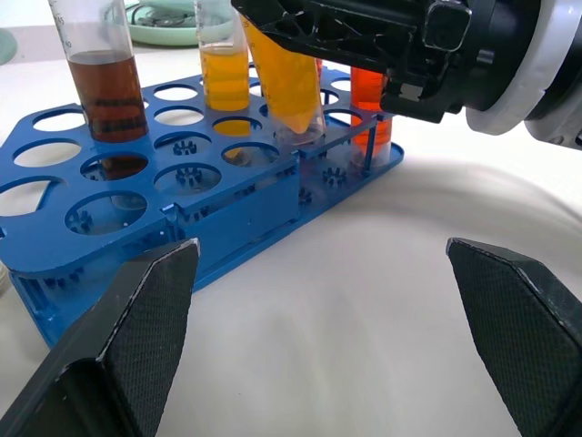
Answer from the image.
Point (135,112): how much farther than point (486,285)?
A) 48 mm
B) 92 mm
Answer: B) 92 mm
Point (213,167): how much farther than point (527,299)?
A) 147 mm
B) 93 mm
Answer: B) 93 mm
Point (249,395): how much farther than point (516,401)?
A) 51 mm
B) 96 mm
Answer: A) 51 mm
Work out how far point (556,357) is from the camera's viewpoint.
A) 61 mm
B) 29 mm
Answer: A) 61 mm
